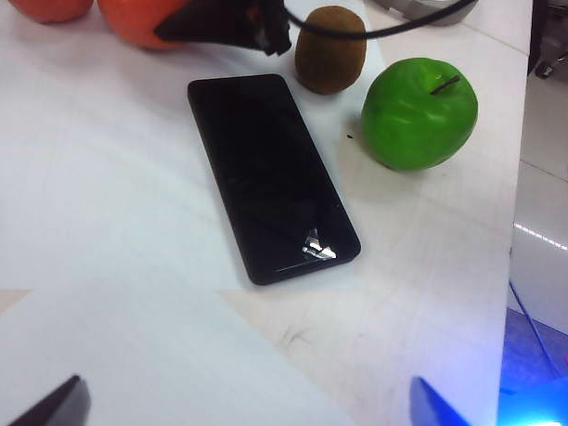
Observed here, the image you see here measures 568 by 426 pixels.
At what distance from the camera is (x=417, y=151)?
0.983ft

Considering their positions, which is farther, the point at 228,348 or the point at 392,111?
the point at 392,111

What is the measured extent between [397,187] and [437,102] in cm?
7.3

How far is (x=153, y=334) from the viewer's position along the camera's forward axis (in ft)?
0.783

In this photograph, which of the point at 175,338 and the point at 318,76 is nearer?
the point at 175,338

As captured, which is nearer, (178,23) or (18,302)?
(18,302)

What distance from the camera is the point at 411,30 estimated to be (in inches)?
17.37

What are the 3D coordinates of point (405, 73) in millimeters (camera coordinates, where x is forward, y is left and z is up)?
(298, -86, 98)

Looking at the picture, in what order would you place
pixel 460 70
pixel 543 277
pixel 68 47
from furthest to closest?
pixel 543 277 > pixel 460 70 > pixel 68 47

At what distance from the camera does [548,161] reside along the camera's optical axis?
1653mm

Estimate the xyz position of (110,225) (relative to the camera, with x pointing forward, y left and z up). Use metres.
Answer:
(0.263, 0.107, -0.008)

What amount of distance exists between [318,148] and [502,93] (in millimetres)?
226

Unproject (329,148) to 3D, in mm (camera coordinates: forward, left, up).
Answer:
(336, -36, 52)

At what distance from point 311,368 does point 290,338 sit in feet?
0.070

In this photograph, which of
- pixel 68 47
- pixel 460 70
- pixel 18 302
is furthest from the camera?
pixel 460 70

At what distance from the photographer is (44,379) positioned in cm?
21.6

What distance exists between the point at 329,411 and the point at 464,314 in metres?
0.120

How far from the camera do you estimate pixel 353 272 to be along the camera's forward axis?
0.944 feet

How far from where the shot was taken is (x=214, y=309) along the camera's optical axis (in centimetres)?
25.3

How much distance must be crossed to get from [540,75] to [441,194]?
199.8cm

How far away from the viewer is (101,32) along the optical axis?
33.7cm

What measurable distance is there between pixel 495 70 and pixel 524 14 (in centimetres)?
14.2

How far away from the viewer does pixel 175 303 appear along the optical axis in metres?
0.250
